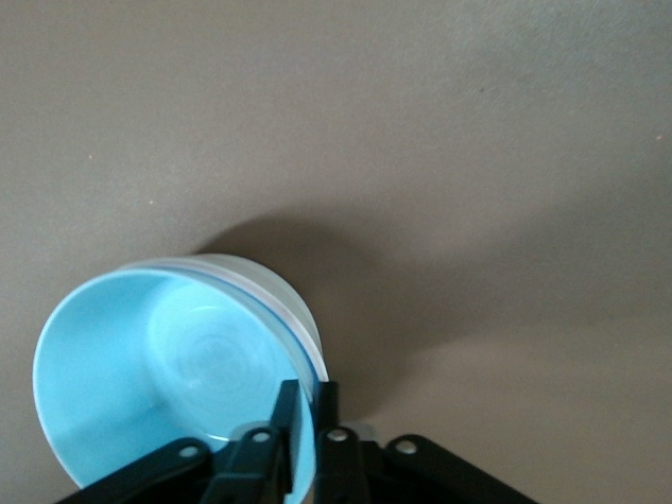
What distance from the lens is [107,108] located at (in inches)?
7.58

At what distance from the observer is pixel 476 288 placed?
0.193 meters

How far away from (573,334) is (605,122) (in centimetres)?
9.6

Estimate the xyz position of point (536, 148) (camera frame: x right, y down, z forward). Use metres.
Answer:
(0.085, -0.044, 0.172)

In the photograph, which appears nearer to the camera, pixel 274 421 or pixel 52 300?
pixel 274 421

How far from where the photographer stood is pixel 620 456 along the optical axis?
0.675 feet

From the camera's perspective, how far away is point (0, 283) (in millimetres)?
225

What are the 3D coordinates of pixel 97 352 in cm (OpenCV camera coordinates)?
(-10.4, 4.4, 17.8)

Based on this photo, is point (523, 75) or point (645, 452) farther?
point (645, 452)

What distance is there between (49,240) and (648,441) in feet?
1.054

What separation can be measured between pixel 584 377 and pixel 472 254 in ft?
0.274

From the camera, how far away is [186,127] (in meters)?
0.191

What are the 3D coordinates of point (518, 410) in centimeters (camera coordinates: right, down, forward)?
(9.3, 8.0, 20.7)

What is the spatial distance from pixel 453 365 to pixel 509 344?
0.029 meters

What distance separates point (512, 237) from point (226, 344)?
0.142 metres

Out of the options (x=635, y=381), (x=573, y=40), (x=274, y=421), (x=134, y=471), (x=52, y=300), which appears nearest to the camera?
(x=134, y=471)

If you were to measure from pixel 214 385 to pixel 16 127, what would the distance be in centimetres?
15.9

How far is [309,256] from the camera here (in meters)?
0.199

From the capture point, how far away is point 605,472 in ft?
0.686

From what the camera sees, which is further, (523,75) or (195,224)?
(195,224)

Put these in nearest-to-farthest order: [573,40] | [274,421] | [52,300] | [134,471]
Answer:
[134,471] < [274,421] < [573,40] < [52,300]

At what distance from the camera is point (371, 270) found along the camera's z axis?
197mm

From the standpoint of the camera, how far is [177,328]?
19.8 centimetres
